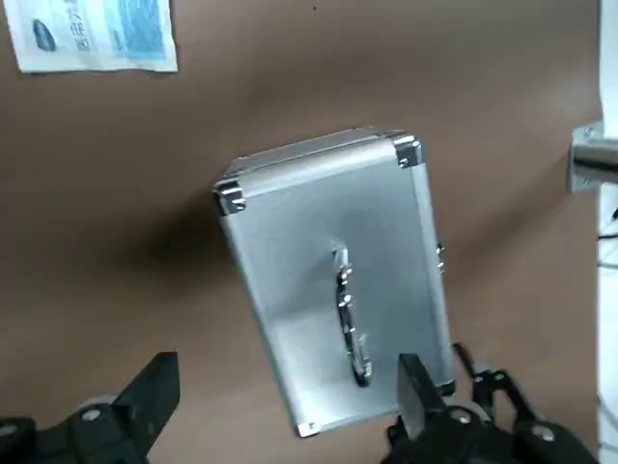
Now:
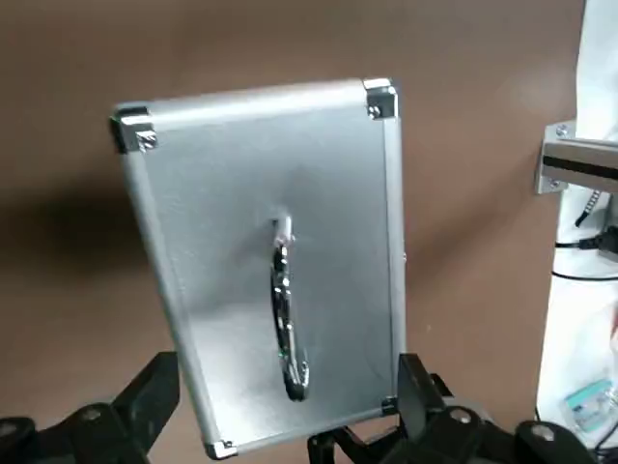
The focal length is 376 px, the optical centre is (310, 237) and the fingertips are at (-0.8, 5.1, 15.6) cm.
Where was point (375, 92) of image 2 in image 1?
[402, 147]
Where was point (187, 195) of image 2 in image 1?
[269, 239]
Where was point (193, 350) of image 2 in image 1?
[280, 352]
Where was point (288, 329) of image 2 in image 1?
[351, 334]
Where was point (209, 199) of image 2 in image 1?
[284, 240]
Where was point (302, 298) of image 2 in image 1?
[362, 303]
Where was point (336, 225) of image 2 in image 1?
[382, 249]
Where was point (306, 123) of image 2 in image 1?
[352, 177]
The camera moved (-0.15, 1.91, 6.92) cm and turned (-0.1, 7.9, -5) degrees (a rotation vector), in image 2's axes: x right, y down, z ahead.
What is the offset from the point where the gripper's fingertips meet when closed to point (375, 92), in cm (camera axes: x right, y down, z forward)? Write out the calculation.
Match in image 1: (402, 147)
Lens distortion: small
Corrected for the turn = (402, 147) rotated by (0.1, -7.9, 5) degrees = (356, 154)
Parallax in y = 154 - 92 = 62 px
Pixels from centre = 154 - 237 = -83 px
Depth = (focal length · move down - pixels from centre · move ahead) / parallax = (376 · 1.91 - (-83) · 6.92) / 62 = (718.16 - (-574.36)) / 62 = 1292.52 / 62 = 20.8 cm
Right of the camera = (x - centre x) · depth / focal length = (375 - 310) · 20.8 / 376 = 3.6 cm
Down from the camera = (y - centre y) · depth / focal length = (92 - 237) · 20.8 / 376 = -8.0 cm
From the fingertips = (right, down, depth) - fingertips = (3.6, -8.0, 20.8) - (-0.8, 5.1, 15.6) = (4.4, -13.1, 5.2) cm
Would closing now pinch that exact spot? no
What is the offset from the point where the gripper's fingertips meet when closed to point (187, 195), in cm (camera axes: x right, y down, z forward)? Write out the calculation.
Match in image 1: (269, 239)
Lens distortion: small
Corrected for the turn = (269, 239) rotated by (0.1, -7.9, 5) degrees = (215, 232)
Parallax in y = 232 - 195 = 37 px
Pixels from centre = 232 - 237 = -5 px
Depth = (focal length · move down - pixels from centre · move ahead) / parallax = (376 · 1.91 - (-5) · 6.92) / 37 = (718.16 - (-34.6)) / 37 = 752.76 / 37 = 20.3 cm
Right of the camera = (x - centre x) · depth / focal length = (187 - 310) · 20.3 / 376 = -6.6 cm
Down from the camera = (y - centre y) · depth / focal length = (195 - 237) · 20.3 / 376 = -2.3 cm
From the fingertips = (right, down, depth) - fingertips = (-6.6, -2.3, 20.3) - (-0.8, 5.1, 15.6) = (-5.8, -7.4, 4.7) cm
Would closing now pinch that exact spot? no
